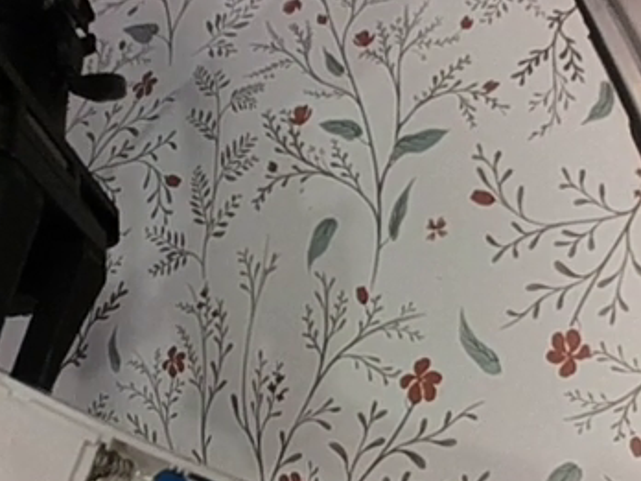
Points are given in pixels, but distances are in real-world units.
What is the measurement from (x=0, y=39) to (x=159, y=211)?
174mm

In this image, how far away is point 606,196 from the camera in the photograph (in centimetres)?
26.0

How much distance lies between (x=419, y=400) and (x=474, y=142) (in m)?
0.12

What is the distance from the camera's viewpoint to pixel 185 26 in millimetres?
388

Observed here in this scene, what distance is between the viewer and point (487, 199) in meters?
0.28

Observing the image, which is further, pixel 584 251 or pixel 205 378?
pixel 205 378

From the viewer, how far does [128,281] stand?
12.97 inches

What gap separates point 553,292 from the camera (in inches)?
9.99

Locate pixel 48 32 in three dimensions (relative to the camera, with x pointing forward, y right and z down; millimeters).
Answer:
(188, -90, -70)

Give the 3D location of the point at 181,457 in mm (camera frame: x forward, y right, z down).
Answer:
(129, -30, 47)

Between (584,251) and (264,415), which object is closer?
(584,251)

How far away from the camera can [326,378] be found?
0.899 ft

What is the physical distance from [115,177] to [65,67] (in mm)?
172

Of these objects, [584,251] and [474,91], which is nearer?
[584,251]

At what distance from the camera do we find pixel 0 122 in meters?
0.14

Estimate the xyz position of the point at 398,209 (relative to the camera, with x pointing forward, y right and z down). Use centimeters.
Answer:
(29.2, 3.6, -1.5)

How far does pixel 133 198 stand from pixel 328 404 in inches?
6.57

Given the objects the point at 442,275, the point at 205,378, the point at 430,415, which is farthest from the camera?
the point at 205,378

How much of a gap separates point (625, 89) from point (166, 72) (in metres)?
0.27

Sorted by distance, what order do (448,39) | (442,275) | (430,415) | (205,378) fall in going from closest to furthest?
(430,415) → (442,275) → (205,378) → (448,39)

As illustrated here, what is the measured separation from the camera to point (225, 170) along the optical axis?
0.33m

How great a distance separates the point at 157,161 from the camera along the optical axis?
13.89 inches

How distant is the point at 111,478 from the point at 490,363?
0.559 ft
